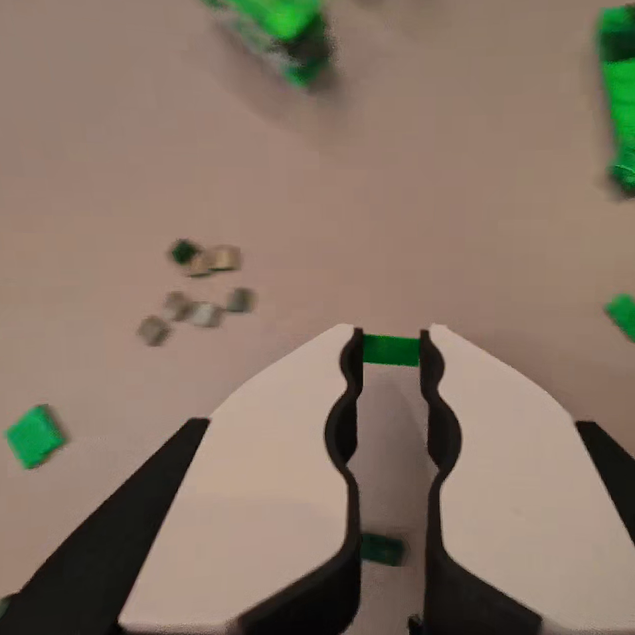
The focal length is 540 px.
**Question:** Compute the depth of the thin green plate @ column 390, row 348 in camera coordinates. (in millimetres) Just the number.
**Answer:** 142

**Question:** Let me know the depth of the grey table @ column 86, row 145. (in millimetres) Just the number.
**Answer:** 218

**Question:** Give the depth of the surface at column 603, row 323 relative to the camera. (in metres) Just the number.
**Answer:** 0.165

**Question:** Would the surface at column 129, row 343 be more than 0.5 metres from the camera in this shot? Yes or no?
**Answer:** No

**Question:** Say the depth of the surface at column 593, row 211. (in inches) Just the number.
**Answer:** 6.7

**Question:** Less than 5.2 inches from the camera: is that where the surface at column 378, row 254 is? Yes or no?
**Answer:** No

